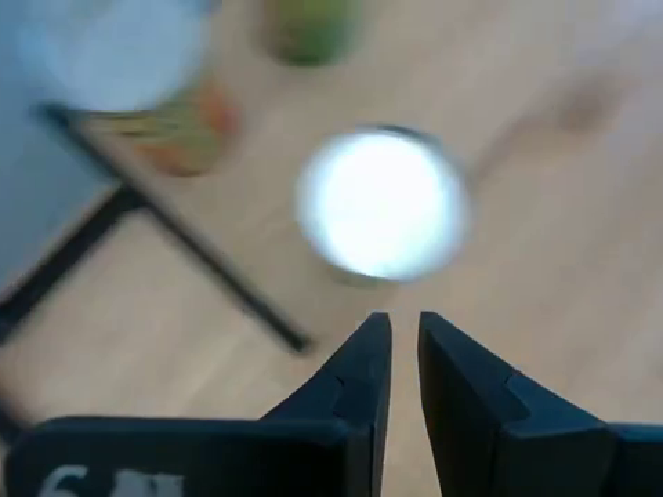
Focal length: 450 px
Q1. What's the distance from the claw tips to the green can?
a: 21.4 cm
b: 56.7 cm
c: 34.8 cm
d: 13.1 cm
A1. a

